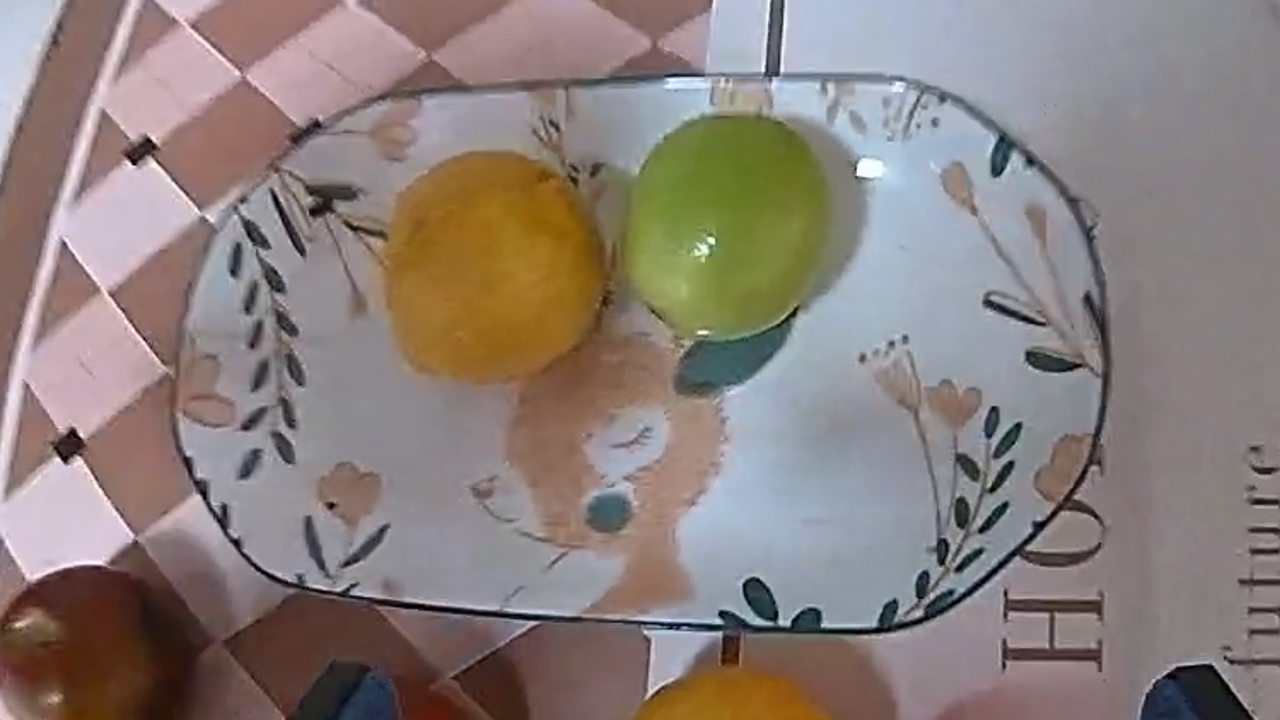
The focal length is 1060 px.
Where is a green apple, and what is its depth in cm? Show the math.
Location: (729, 227)
Endpoints: (720, 342), (740, 114)
Size in the image = √((740 − 720)² + (342 − 114)²) = 229 px
Real size ≈ 5.9 cm
Distance from the camera = focal length × real size ÷ size in the image = 1060 × 5.9 ÷ 229 = 27.3 cm
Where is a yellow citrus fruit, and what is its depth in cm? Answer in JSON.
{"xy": [494, 261], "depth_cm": 25.6}
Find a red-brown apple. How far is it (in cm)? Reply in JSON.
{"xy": [93, 667], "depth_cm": 24.8}
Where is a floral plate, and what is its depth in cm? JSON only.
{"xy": [942, 497], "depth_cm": 27.6}
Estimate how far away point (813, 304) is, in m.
0.300
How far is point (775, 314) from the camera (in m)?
0.273
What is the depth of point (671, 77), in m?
0.307
